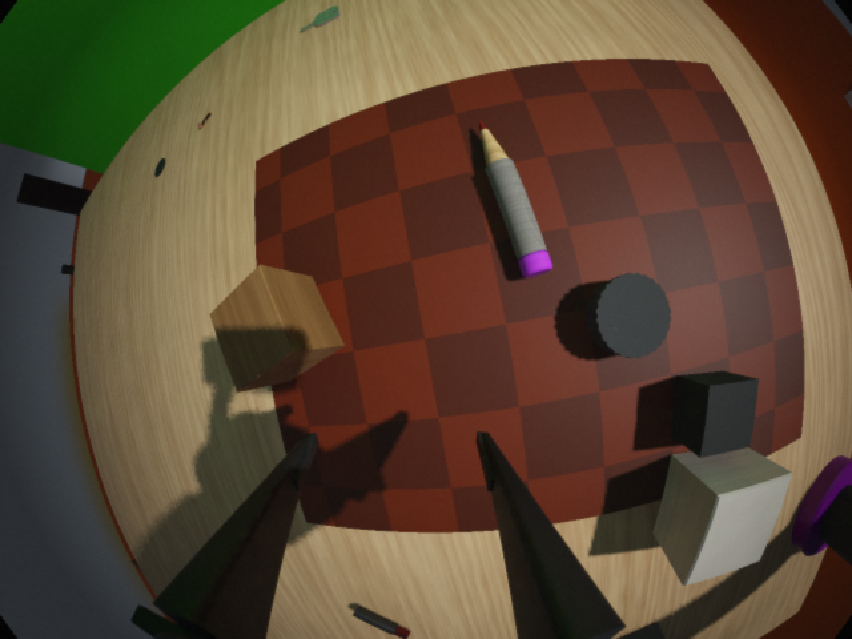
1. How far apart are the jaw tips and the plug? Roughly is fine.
0.21 m from the fingertips.
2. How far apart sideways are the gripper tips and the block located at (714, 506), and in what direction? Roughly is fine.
Something like 0.14 m right.
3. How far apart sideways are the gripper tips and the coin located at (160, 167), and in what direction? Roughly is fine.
Roughly 0.31 m left.
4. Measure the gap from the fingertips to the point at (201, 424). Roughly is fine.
0.23 m away.
